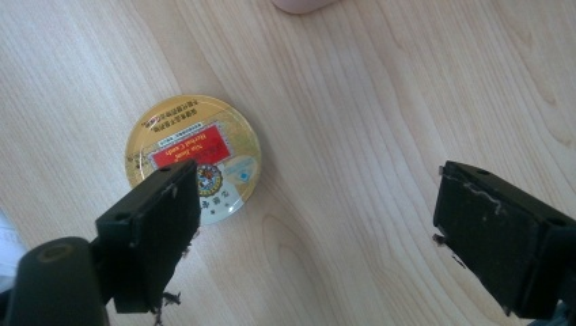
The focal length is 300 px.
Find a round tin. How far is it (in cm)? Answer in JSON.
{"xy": [193, 128], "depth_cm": 15.6}
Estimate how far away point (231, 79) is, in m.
0.180
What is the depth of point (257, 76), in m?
0.183
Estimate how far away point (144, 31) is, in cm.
17.1
